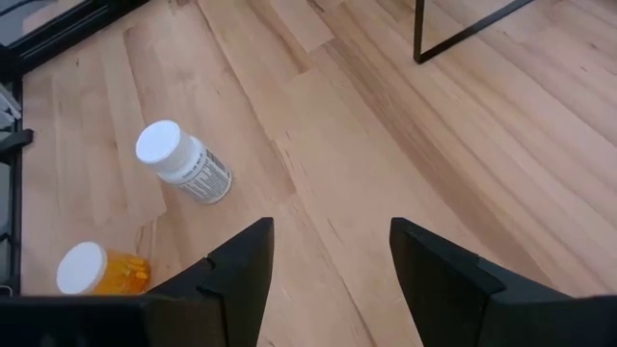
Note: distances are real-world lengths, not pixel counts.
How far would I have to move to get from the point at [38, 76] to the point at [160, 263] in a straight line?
45.8 centimetres.
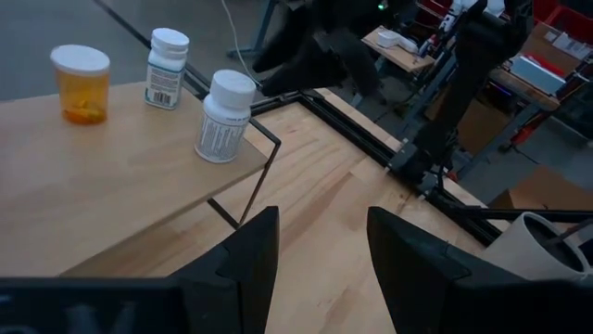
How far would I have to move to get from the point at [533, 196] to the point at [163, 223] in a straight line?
277.4 centimetres.
